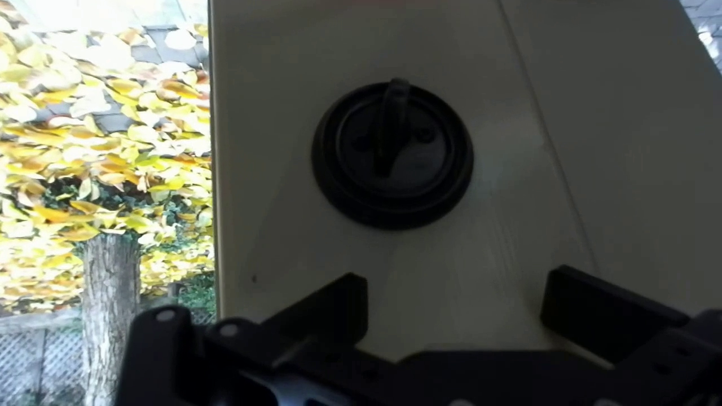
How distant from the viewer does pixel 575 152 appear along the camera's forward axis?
17.2 cm

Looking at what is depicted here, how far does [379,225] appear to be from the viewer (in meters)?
0.149

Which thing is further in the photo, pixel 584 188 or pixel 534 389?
pixel 584 188

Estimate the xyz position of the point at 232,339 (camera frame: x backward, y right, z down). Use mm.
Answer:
(-97, -31, 31)

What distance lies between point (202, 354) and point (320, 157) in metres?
0.079

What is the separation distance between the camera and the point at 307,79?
174 mm

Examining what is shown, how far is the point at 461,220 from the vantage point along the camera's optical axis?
156 millimetres

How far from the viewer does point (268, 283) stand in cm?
14.2

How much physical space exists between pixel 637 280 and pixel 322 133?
12.9 centimetres

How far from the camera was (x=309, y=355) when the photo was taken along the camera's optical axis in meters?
0.093

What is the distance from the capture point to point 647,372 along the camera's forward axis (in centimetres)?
8.1

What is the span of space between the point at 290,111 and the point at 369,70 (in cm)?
3.9

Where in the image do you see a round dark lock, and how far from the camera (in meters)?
[392,163], 0.147 meters

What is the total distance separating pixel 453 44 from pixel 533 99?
4.3cm

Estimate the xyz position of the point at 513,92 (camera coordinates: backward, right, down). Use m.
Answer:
(-0.180, 0.065, -0.050)

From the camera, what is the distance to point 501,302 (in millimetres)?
147
